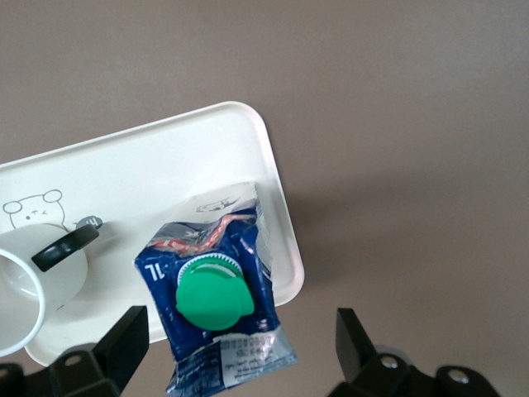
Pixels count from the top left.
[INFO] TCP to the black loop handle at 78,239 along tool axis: 11.6 cm
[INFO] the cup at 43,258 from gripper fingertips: 19.4 cm
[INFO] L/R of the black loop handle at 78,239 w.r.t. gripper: left
